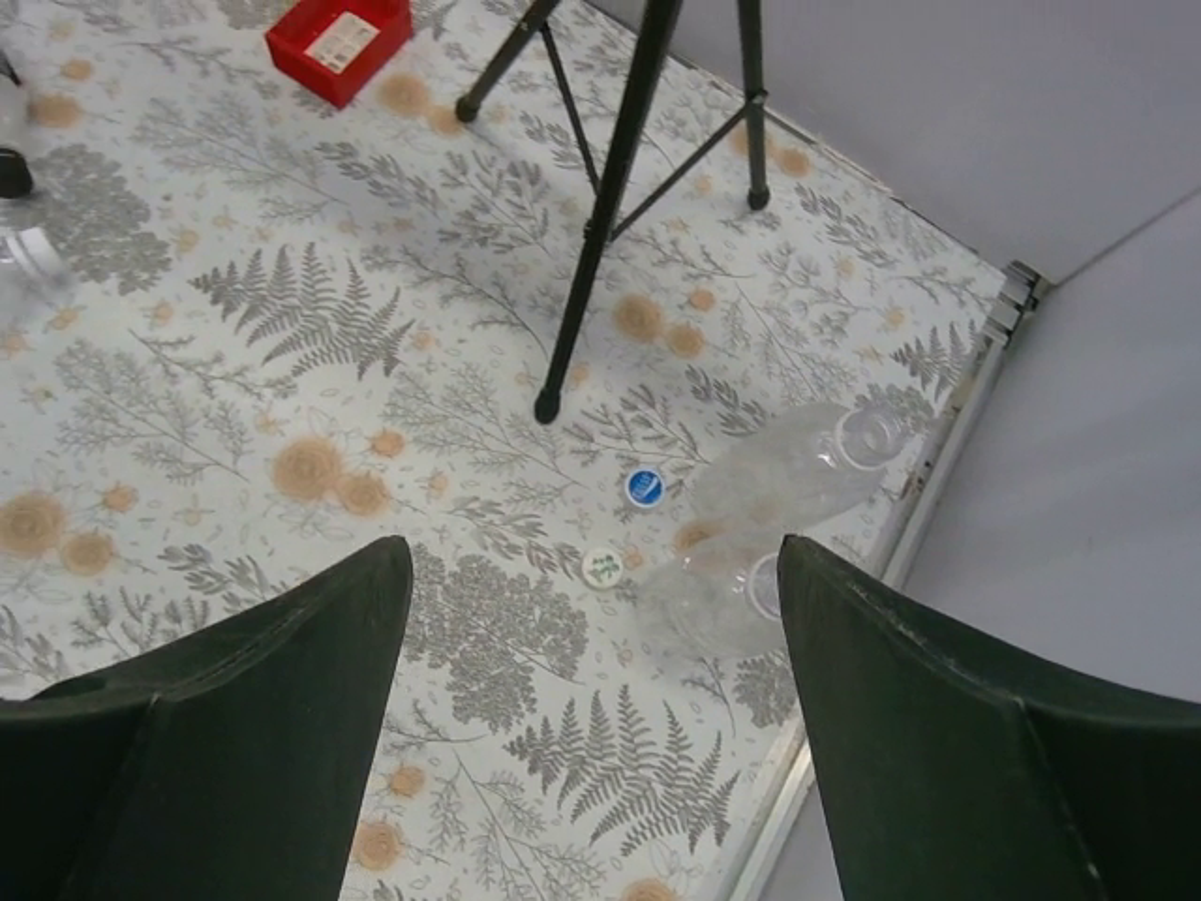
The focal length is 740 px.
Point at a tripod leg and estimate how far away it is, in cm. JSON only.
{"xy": [603, 220], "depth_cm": 40.5}
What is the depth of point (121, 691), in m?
0.07
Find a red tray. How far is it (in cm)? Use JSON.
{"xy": [327, 29], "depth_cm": 58.8}
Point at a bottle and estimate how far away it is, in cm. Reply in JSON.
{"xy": [819, 458], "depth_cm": 36.7}
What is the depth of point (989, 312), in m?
0.63
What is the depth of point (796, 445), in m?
0.38
